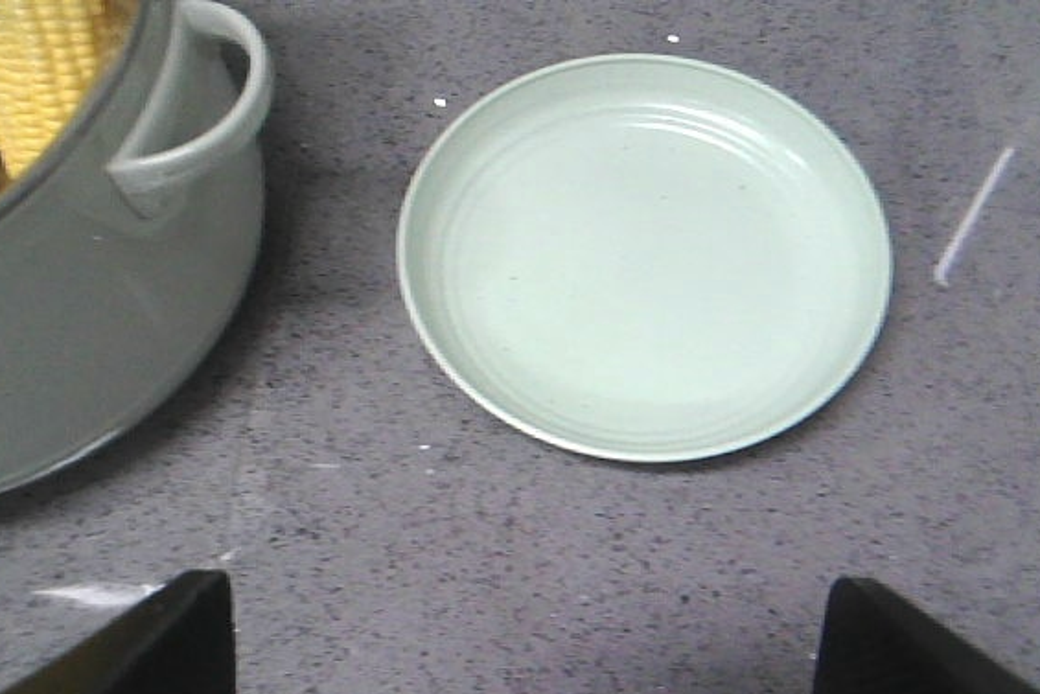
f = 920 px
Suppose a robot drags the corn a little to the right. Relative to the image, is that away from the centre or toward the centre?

Toward the centre.

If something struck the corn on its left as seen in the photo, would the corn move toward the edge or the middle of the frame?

The middle.

